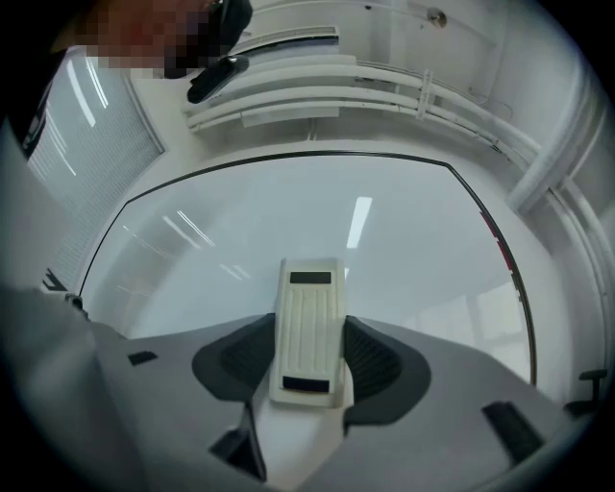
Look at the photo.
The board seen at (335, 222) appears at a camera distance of one hundred eighty-six millimetres.
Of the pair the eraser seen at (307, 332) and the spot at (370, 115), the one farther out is the spot at (370, 115).
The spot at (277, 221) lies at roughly one hundred ninety-six millimetres from the camera.
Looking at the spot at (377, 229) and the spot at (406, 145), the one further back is the spot at (406, 145).
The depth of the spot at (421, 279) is one hundred thirty-five millimetres.
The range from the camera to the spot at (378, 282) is one hundred forty millimetres.
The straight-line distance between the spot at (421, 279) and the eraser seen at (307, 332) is one hundred thirty-three millimetres.
